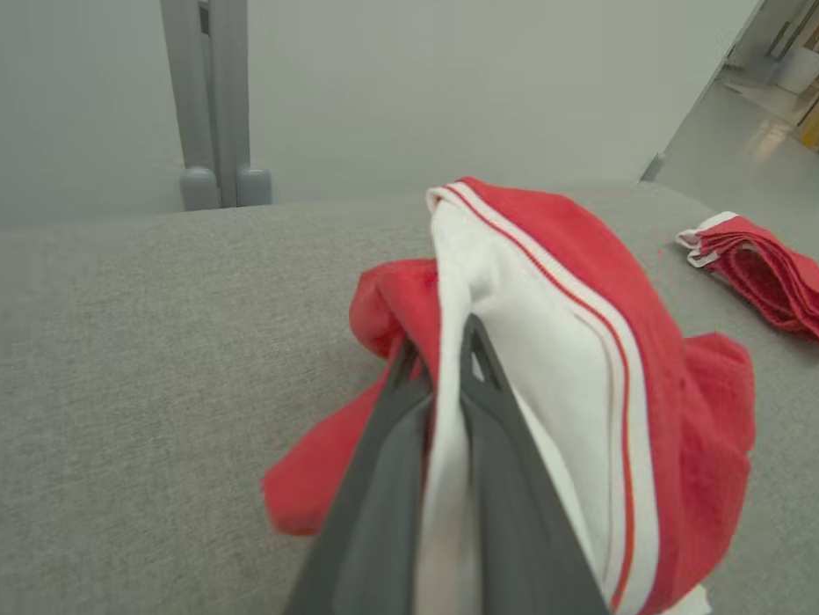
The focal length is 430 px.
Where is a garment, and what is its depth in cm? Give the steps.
Pixel: (779, 278)
Opposite edges: (763, 317), (805, 256)
Size in the image = sqrt((805 - 763)**2 + (317 - 256)**2) = 74 px
Physical size ~ 5.6 cm
Distance = focal length * physical size / size in the image = 430 * 5.6 / 74 = 32.5 cm
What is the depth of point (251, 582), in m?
0.138
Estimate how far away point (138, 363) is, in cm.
18.2
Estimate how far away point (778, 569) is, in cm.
19.2
